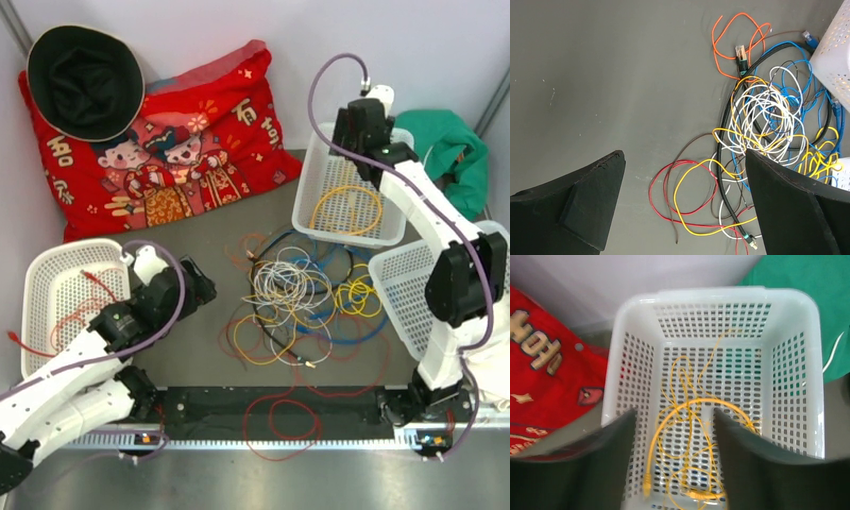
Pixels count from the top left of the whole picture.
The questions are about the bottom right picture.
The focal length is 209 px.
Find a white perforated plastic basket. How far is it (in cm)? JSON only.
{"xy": [717, 294], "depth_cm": 27.3}
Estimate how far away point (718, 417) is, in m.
0.128
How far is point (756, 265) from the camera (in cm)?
34.2
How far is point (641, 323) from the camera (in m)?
0.323
